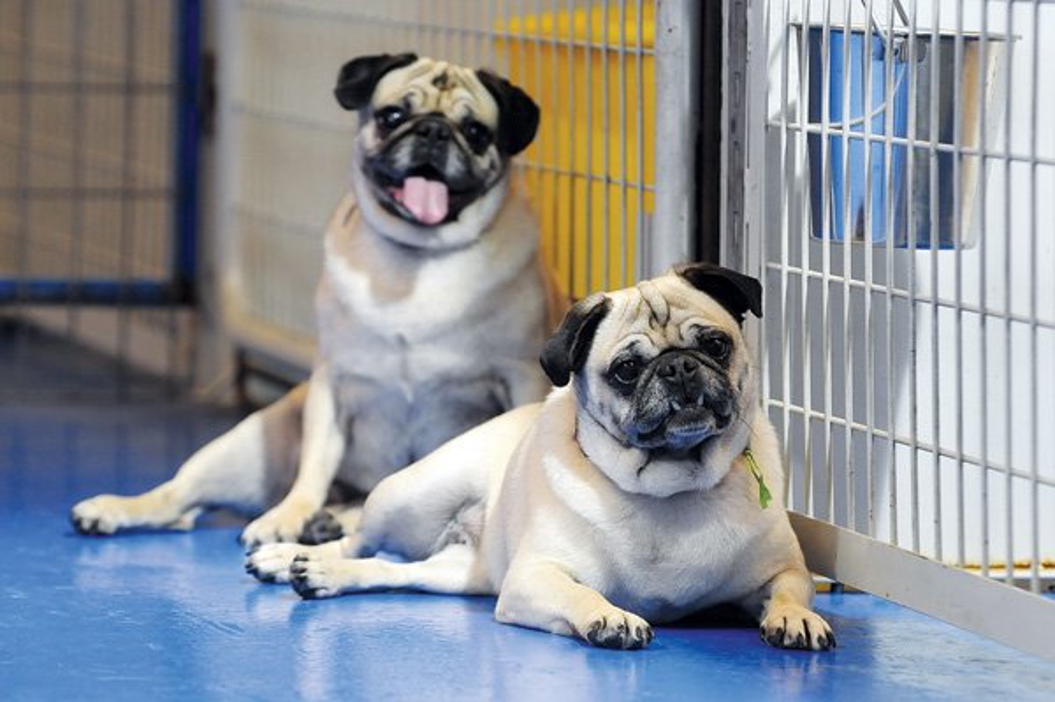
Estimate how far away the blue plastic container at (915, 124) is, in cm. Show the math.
Edge pixels: (901, 30), (901, 248)
Physical size: about 29.7 cm
Size in the image = 248 - 30 = 218 px
Focal length: about 3370 px
Distance from the camera = focal length * physical size / size in the image = 3370 * 29.7 / 218 = 459.1 cm
